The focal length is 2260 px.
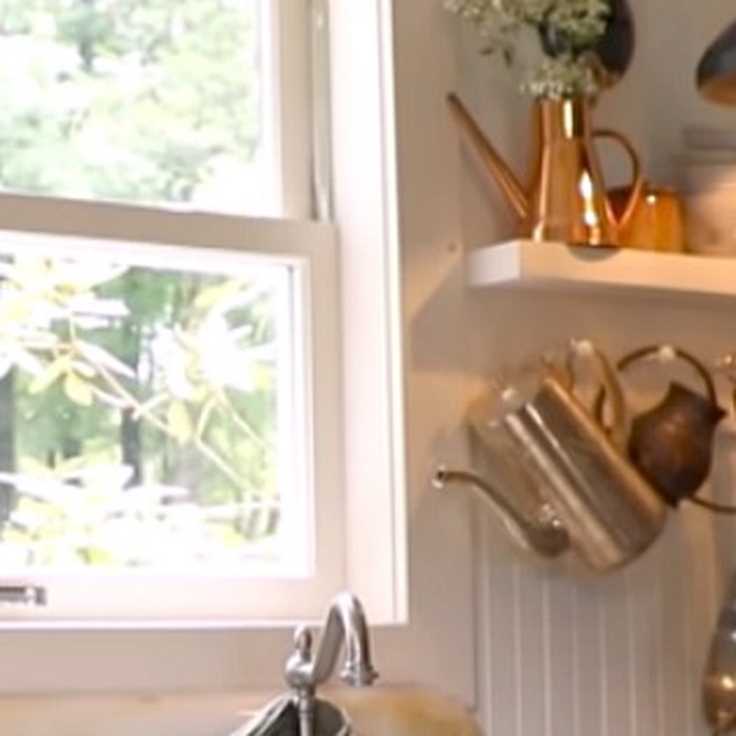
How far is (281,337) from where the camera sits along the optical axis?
2.43 m

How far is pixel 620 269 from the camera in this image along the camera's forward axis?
7.72 feet

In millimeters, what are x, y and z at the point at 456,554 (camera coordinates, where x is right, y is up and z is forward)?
(92, -193, 2329)

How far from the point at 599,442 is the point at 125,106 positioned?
61 cm

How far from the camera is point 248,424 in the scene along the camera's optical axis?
2.41 meters

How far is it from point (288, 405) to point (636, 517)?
391mm

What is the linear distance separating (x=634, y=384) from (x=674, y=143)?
29cm

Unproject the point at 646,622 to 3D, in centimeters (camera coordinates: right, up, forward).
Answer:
(30, -28, 247)

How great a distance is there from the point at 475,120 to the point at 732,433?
466mm

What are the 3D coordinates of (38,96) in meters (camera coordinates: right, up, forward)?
(-0.34, 0.28, 2.34)

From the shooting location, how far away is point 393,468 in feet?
7.61

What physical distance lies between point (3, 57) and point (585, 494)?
749mm

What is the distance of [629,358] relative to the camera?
2453mm

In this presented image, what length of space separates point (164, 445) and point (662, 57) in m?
0.74

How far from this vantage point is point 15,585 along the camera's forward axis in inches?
87.2

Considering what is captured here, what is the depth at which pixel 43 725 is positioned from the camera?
6.68 feet

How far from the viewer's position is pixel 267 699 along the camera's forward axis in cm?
218

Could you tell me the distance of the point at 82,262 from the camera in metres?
2.32
